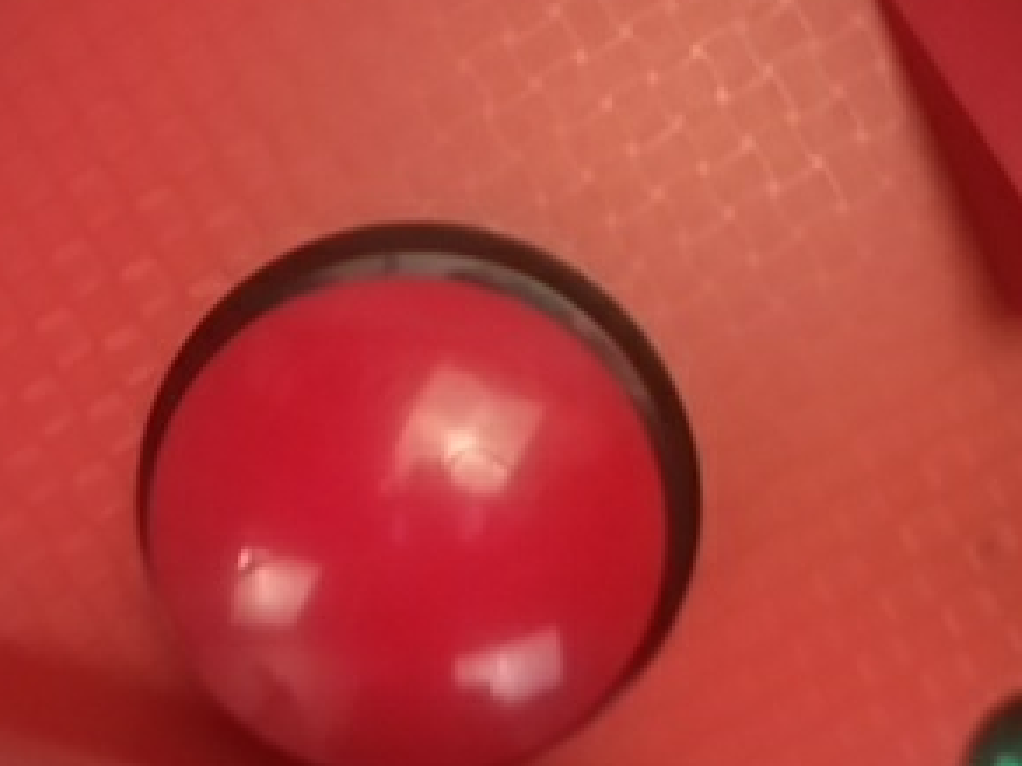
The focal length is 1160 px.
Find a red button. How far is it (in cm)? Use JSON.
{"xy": [407, 515], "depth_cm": 14.6}
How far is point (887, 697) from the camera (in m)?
0.188
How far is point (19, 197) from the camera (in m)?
0.177
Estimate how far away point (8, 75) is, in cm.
17.5
